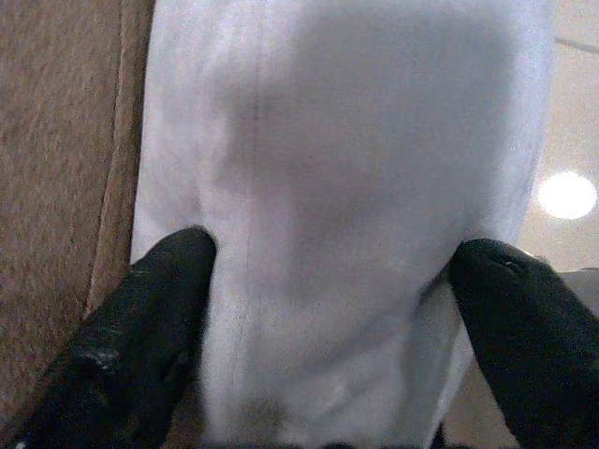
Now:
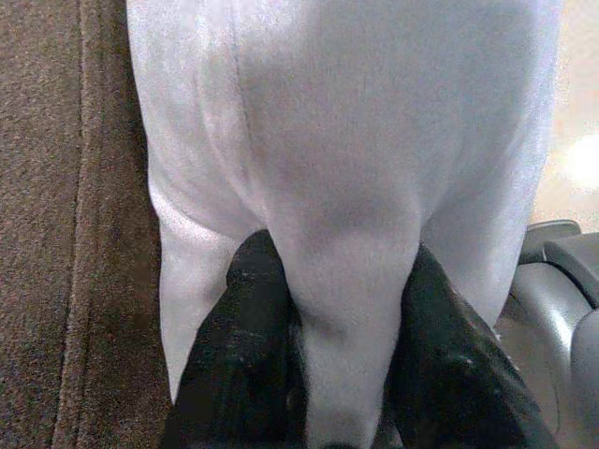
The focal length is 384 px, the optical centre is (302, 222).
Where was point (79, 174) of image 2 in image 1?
[107, 172]
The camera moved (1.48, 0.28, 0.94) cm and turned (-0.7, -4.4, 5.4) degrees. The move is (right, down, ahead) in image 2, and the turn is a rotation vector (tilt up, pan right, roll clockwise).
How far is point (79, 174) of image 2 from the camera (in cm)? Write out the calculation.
Match in image 1: (107, 172)
Lens distortion: small
Corrected for the turn = (107, 172) rotated by (0.7, 4.4, -5.4) degrees = (139, 186)
Parallax in x = 139 - 79 = 60 px
Pixels from centre = 139 - 302 = -163 px
Depth = (focal length * move right - pixels from centre * move ahead) / parallax = (384 * 1.48 - (-163) * 0.94) / 60 = (568.32 - (-153.22)) / 60 = 721.54 / 60 = 12.0 cm
